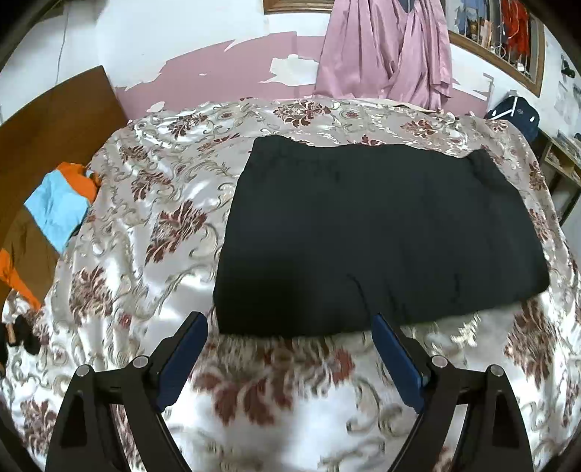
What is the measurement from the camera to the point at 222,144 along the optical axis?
0.536 m

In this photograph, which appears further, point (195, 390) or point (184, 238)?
point (184, 238)

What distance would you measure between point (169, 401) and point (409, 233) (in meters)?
0.286

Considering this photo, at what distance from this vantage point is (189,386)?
175 millimetres

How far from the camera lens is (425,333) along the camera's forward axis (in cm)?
24.2

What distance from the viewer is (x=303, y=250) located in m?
0.245

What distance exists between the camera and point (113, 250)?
16.22 inches

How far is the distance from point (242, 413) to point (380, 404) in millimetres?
147

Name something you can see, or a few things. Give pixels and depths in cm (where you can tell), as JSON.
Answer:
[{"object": "folded black garment", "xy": [379, 236], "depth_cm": 26.0}, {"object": "pink satin curtain", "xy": [386, 50]}, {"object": "brown wooden headboard", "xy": [52, 132]}]

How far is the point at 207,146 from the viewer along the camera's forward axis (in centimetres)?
64.5

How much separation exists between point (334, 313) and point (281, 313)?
54 mm

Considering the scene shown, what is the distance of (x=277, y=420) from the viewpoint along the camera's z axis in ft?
0.551

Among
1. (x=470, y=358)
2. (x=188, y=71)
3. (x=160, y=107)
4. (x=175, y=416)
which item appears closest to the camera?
(x=175, y=416)

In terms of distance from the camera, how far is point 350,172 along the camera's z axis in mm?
323

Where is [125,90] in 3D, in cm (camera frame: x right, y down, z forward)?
(-91.2, -83.9, 82.8)

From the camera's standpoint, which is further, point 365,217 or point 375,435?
point 365,217

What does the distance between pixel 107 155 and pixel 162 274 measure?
2.672 feet

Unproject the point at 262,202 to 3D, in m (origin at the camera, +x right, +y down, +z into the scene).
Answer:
(-0.036, -0.043, 0.294)
